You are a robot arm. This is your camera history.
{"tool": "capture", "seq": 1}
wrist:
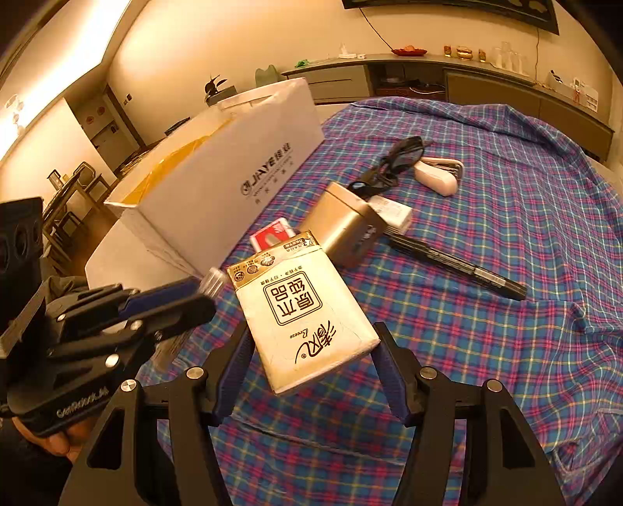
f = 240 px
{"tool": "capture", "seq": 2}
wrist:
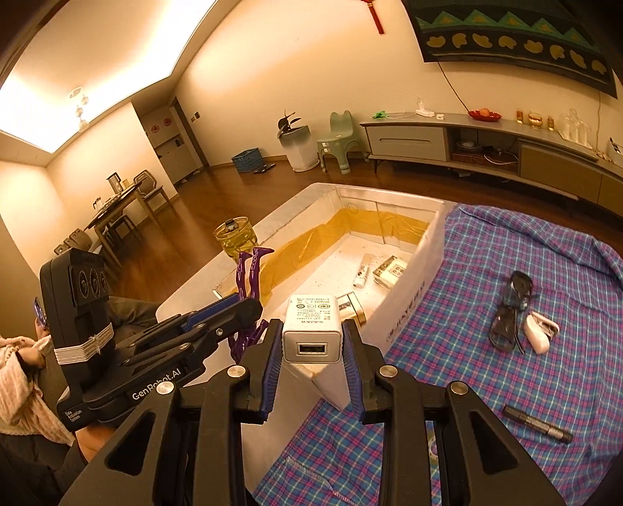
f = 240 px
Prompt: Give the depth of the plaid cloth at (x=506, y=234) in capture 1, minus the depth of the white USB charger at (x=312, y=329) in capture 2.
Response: 7.1 cm

